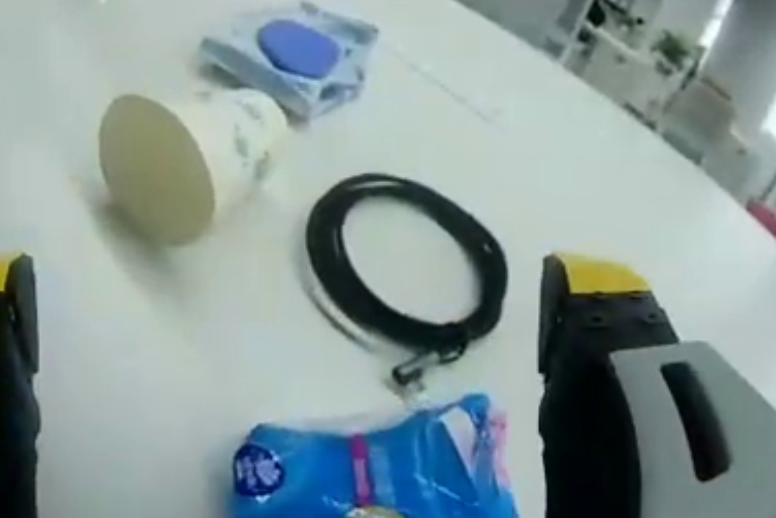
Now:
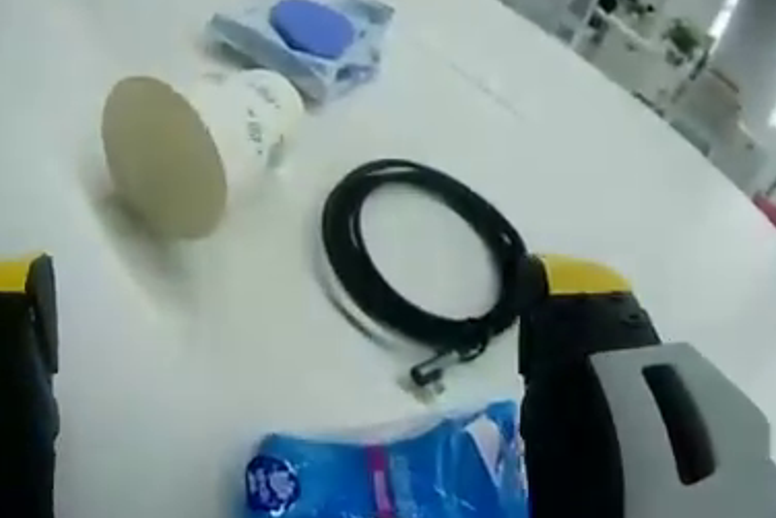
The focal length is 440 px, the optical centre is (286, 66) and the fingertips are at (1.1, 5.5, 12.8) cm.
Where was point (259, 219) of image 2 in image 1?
[245, 228]
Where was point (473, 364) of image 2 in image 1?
[453, 365]
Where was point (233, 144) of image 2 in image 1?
[221, 158]
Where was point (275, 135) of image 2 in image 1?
[260, 150]
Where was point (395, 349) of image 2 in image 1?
[377, 351]
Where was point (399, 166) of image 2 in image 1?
[382, 180]
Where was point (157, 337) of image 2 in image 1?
[147, 335]
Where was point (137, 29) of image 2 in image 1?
[130, 49]
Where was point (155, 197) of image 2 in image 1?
[148, 207]
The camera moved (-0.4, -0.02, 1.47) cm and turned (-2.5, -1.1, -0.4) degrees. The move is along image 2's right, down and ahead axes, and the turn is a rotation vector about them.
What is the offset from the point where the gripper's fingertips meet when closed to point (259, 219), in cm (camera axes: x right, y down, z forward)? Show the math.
Match in image 1: (245, 228)
Lens distortion: too large to triangulate
Depth ≈ 21.4 cm
Right of the camera ≈ -1.4 cm
Down from the camera ≈ 7.8 cm
From the fingertips = (right, down, depth) - fingertips = (-1.4, 7.8, 21.4) - (1.1, 5.5, 12.8) = (-2.5, 2.3, 8.6) cm
Between the fingers? no
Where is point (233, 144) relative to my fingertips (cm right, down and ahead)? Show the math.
Match in image 1: (221, 158)
Lens distortion: small
Corrected for the turn = (221, 158) rotated by (2.5, 1.1, 0.4) degrees = (230, 137)
Disparity in y = 137 - 144 = -7 px, too small to triangulate
Depth ≈ 16.9 cm
Right of the camera = (x - centre x) * depth / focal length = (233 - 286) * 16.9 / 440 = -2.0 cm
Down from the camera = (y - centre y) * depth / focal length = (144 - 66) * 16.9 / 440 = 3.0 cm
From the fingertips = (right, down, depth) - fingertips = (-2.0, 3.0, 16.9) - (1.1, 5.5, 12.8) = (-3.1, -2.5, 4.1) cm
Between the fingers? no
